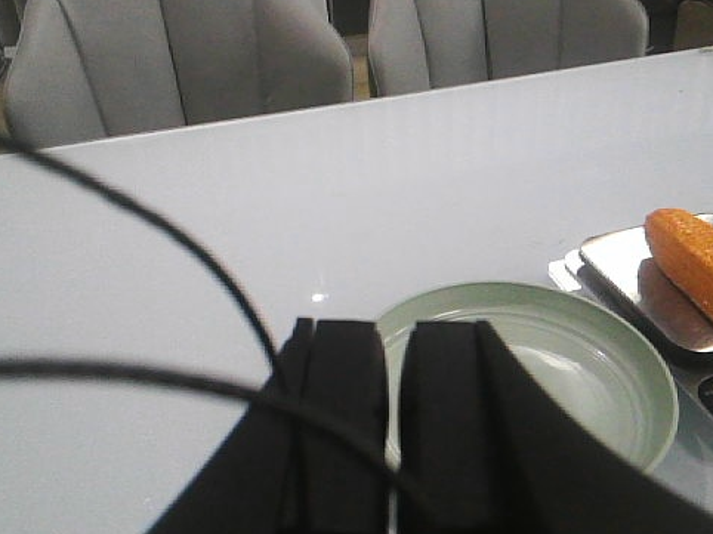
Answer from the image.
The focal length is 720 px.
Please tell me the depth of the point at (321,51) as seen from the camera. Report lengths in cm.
108.4 cm
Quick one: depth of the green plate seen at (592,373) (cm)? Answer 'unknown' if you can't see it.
47.3 cm
